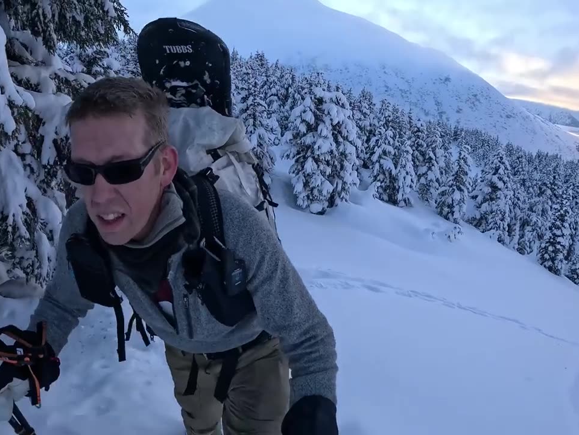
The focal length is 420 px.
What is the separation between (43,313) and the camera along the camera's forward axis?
6.90ft

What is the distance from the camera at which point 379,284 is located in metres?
9.81

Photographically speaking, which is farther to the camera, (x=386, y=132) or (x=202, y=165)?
(x=386, y=132)

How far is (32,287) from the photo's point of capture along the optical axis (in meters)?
5.10

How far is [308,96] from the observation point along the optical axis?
974 inches

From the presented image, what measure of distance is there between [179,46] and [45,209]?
3042 millimetres

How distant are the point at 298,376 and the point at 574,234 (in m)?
59.7

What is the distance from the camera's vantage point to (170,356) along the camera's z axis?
2.58m

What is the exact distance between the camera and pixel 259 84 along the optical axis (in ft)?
109

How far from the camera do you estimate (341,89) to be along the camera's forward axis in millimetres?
27724

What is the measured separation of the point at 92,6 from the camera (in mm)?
4764

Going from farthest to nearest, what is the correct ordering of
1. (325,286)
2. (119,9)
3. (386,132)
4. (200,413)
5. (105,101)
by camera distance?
(386,132)
(325,286)
(119,9)
(200,413)
(105,101)

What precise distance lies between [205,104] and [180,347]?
1.29m

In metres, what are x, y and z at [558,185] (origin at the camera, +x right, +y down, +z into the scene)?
(34.67, -4.09, 54.96)

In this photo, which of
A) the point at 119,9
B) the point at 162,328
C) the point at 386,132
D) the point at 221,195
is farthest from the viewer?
the point at 386,132

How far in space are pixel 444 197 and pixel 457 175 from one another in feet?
7.71

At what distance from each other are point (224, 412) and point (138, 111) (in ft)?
6.21

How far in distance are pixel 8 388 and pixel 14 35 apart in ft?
13.5

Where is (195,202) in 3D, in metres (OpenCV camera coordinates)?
(-0.37, -0.06, 1.67)

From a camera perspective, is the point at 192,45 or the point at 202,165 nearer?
the point at 202,165

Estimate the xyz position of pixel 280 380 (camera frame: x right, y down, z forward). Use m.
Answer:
(-0.05, 0.90, 2.32)

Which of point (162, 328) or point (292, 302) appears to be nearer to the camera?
point (292, 302)

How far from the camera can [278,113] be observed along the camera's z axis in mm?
40613
